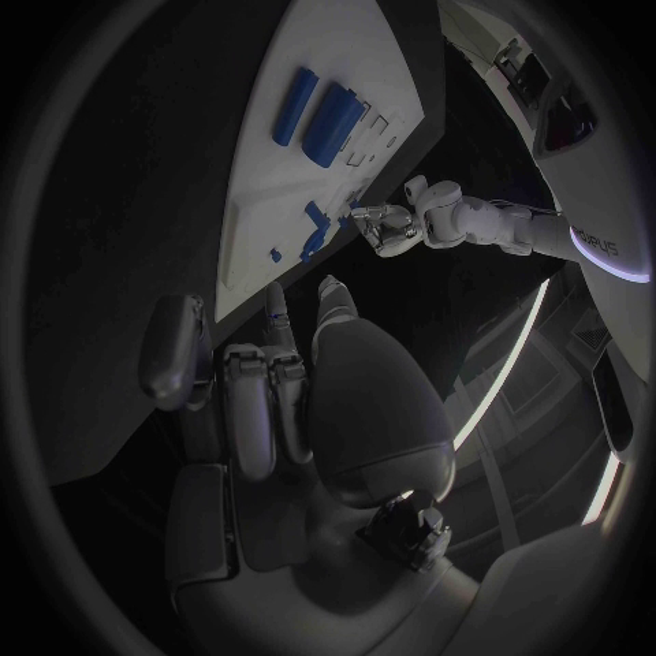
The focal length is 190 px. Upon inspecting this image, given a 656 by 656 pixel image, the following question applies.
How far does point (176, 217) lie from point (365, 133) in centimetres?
21.4

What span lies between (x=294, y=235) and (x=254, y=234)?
0.343ft

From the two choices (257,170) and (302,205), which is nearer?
(257,170)

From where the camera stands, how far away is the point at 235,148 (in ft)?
0.347

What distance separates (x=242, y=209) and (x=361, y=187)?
324mm

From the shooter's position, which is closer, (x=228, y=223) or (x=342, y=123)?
(x=342, y=123)

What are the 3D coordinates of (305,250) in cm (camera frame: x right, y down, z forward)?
(-4.1, -14.1, 40.3)

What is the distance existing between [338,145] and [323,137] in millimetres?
16

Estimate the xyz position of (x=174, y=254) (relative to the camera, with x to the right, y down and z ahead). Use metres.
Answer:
(-0.137, -0.054, 0.130)

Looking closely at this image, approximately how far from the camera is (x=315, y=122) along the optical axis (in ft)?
0.405

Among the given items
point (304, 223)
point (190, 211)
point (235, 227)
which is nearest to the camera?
point (190, 211)

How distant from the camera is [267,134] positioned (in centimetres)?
11.1

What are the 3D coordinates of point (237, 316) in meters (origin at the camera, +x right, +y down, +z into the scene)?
(-0.198, -0.022, 0.392)

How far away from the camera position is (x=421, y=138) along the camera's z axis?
35.9cm

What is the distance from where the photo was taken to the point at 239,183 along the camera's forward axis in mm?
131

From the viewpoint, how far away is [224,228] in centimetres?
15.9

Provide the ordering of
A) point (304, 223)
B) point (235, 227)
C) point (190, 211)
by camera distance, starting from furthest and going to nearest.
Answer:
point (304, 223) → point (235, 227) → point (190, 211)

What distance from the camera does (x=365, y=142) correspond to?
18.7cm

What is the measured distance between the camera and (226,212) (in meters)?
0.146

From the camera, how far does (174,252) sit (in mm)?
128

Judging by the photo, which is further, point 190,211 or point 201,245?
point 201,245

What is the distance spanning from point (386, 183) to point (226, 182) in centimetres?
54.2

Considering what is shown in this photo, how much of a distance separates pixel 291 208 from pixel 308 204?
0.032m
